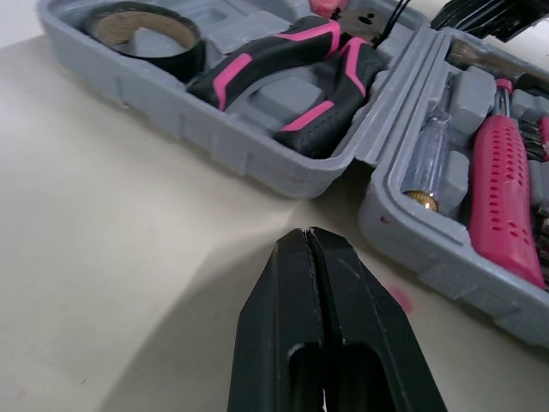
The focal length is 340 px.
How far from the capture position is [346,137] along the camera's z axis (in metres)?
0.115

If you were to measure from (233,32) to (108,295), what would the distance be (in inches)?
4.43

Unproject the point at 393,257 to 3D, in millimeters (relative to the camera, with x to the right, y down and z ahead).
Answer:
(36, 15, 102)

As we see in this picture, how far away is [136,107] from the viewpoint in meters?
0.112

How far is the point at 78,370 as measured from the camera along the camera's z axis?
0.232 feet

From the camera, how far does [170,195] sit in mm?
104

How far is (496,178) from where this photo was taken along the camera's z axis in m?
0.123

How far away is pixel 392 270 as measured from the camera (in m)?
0.106

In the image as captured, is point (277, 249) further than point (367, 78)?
No

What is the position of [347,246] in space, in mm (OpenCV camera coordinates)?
(18, 10, 85)

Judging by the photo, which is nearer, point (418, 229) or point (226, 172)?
point (418, 229)

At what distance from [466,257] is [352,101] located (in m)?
0.070

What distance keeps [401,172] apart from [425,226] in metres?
0.020

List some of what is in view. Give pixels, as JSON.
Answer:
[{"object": "clear-handled screwdriver", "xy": [425, 154]}]

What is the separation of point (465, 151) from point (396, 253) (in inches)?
3.23

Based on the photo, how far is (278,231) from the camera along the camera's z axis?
0.344 ft

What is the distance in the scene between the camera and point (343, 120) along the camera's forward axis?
0.122 metres

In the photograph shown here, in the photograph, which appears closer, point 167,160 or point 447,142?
point 167,160
